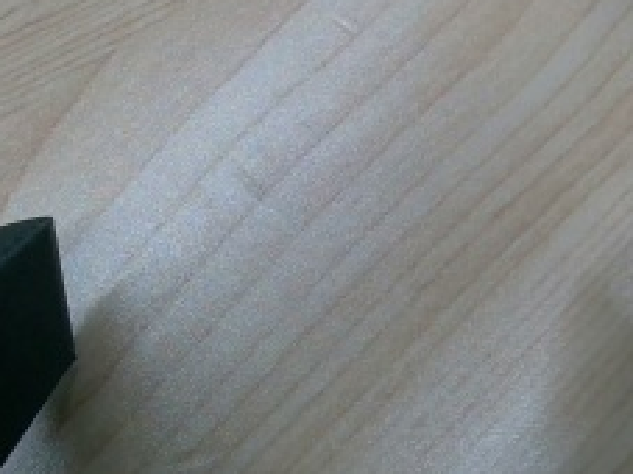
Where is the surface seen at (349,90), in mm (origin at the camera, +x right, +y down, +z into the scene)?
(6, -28, 117)

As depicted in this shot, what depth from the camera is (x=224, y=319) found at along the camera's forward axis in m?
0.098

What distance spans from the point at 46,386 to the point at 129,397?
0.017m

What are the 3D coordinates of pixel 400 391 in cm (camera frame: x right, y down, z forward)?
(1.3, 2.4, 9.4)

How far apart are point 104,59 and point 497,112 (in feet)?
0.254

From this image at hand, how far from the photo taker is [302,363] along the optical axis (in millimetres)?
95

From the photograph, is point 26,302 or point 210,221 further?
point 210,221

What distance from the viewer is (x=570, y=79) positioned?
11.8cm

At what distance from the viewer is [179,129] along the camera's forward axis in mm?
113

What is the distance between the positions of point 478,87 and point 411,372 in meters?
0.057

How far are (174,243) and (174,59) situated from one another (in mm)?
40

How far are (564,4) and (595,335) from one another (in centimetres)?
7.1

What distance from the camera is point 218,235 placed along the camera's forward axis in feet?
0.342

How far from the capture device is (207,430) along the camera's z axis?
9.1 centimetres

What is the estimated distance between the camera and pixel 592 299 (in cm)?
10.0

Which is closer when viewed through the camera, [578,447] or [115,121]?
[578,447]

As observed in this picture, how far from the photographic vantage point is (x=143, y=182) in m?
0.108

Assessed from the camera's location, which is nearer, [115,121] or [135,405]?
[135,405]

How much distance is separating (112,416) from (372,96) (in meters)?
0.073

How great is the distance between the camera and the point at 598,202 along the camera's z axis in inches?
4.23

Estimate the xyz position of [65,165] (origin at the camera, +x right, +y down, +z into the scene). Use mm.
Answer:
(-46, -13, 110)
